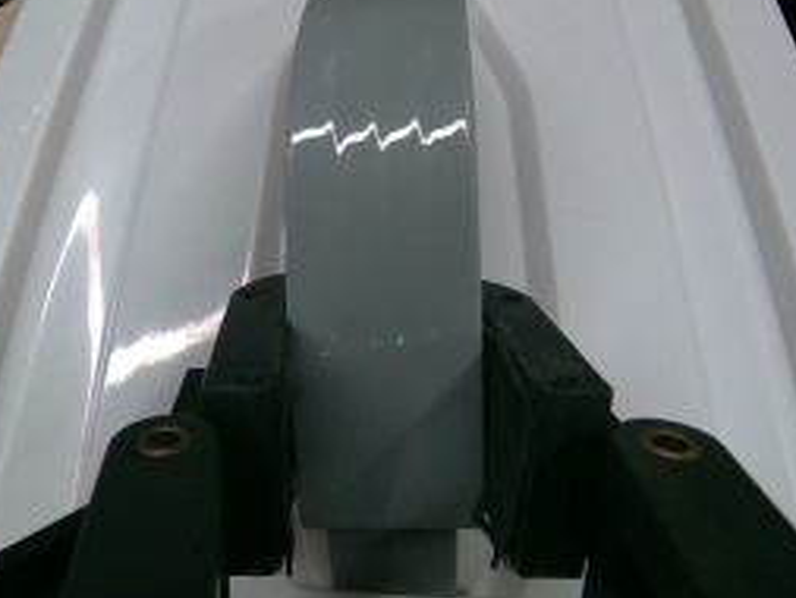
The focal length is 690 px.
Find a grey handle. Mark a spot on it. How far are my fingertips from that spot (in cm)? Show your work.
Where the fingertips would meet: at (376, 347), depth ≈ 11.4 cm
Grey handle: at (382, 190), depth ≈ 9.7 cm
Ahead = object depth - fingertip depth = 9.7 - 11.4 = -1.7 cm
Right of the fingertips ≈ 0.0 cm
Down from the fingertips ≈ -2.3 cm
Straight-line distance = sqrt(ahead^2 + right^2 + down^2) = sqrt((-1.7)^2 + 0.0^2 + (-2.3)^2) = 2.9 cm
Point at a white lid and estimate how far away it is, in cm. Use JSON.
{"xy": [127, 225], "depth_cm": 19.8}
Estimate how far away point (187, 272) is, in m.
0.19
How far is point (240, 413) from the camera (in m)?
0.08
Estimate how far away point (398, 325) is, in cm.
9.5
